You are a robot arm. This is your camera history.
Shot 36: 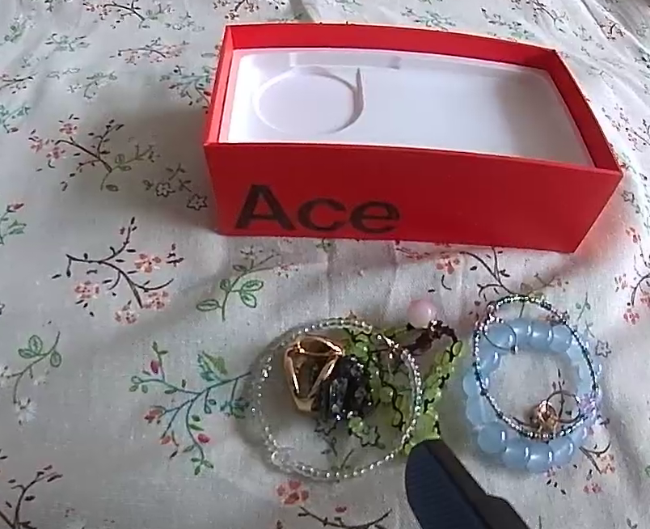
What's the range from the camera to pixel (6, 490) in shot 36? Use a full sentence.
Pixel (6, 490) in shot 36 appears at a camera distance of 14.2cm.
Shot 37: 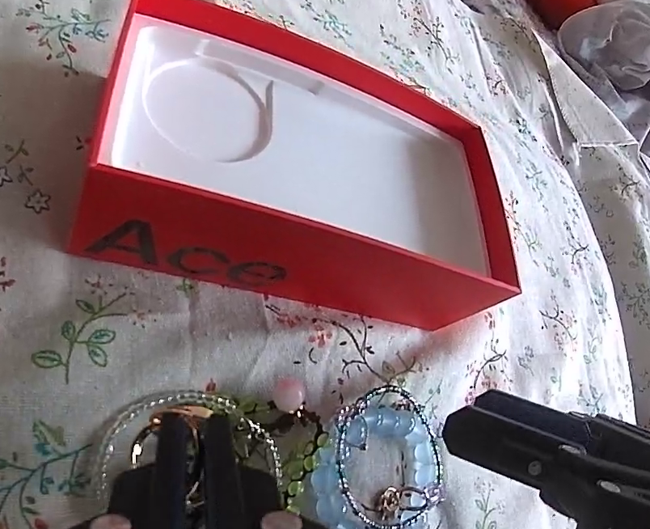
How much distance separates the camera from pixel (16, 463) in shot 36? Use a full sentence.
Seen from the camera, pixel (16, 463) in shot 36 lies at a depth of 14.9cm.
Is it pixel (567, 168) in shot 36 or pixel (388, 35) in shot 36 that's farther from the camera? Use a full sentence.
Between pixel (388, 35) in shot 36 and pixel (567, 168) in shot 36, the one that lies farther from the camera is pixel (388, 35) in shot 36.
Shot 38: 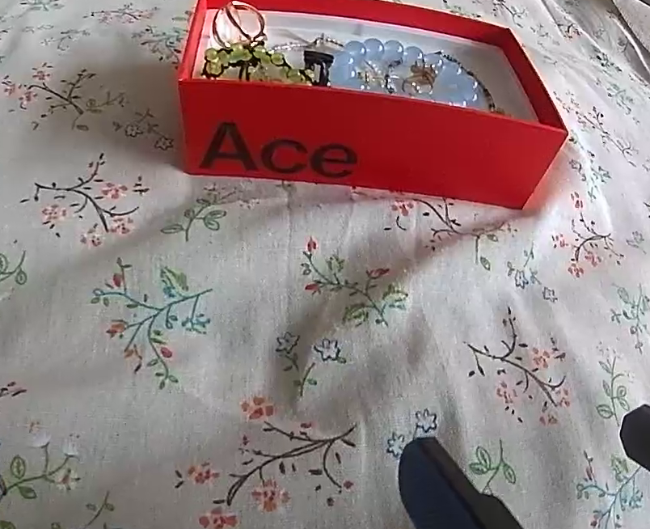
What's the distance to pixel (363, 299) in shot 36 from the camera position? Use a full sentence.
Along the camera's viewing axis, pixel (363, 299) in shot 36 is 20.7cm out.
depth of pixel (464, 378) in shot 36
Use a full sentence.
The photo places pixel (464, 378) in shot 36 at a depth of 18.8cm.
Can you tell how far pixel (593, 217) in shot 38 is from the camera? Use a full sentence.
Relative to the camera, pixel (593, 217) in shot 38 sits at a depth of 27.2cm.
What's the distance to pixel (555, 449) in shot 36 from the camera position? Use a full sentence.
Looking through the camera, pixel (555, 449) in shot 36 is about 16.9cm away.
